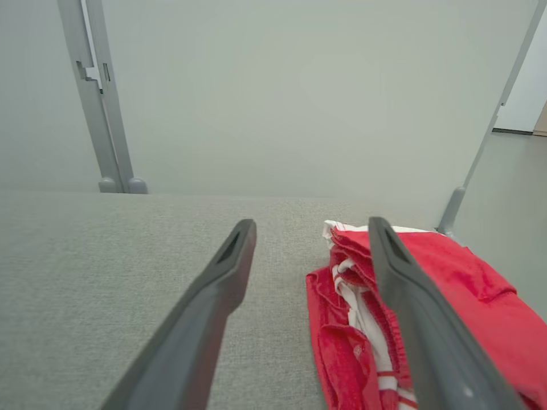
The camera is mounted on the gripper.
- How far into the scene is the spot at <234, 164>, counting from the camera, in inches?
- approximately 28.9 inches
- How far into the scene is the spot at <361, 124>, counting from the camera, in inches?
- approximately 27.7 inches
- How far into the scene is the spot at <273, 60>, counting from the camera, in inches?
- approximately 24.3 inches
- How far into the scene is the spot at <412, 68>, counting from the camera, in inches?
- approximately 25.3 inches
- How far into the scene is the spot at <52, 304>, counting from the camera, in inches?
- approximately 9.4 inches
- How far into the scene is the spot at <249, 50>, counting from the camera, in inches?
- approximately 23.9 inches
